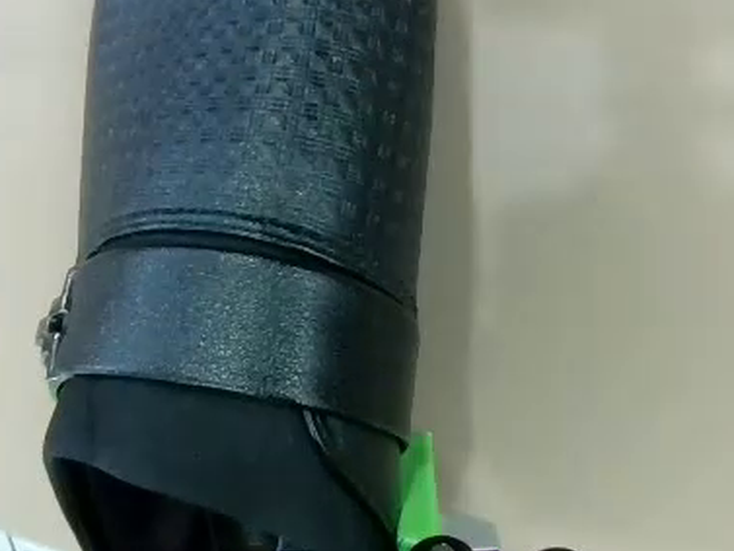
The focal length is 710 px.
Prompt: What's the distance to the shoe at <257, 127> from the camera position? Use inches.
Response: roughly 4.3 inches

Prompt: What's the depth of the spot at <590, 468> in this frame? Use inches.
Response: roughly 7.6 inches

Prompt: If I'm looking through this camera, how far away is the spot at <672, 90>? Use inches.
Response: roughly 6.1 inches

Prompt: What's the range from the camera to the spot at <28, 55>? Use inches.
Response: roughly 8.1 inches

Prompt: What is the distance between the camera and the spot at <674, 328>? Use inches.
Response: roughly 6.8 inches

